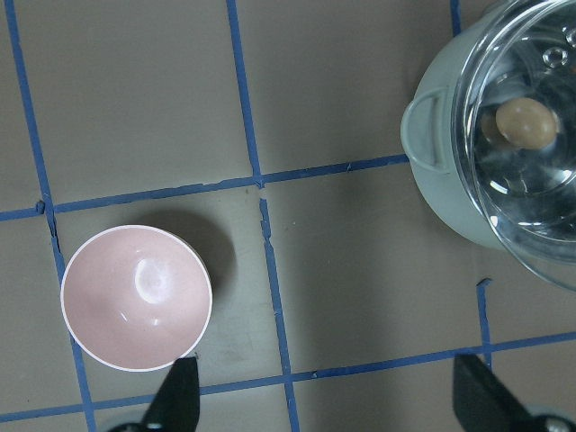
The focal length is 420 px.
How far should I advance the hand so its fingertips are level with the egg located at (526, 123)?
about 24.9 centimeters
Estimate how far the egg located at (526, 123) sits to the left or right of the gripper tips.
right: 20.9 centimeters
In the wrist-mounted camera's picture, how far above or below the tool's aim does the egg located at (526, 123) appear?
up: 11.9 centimeters
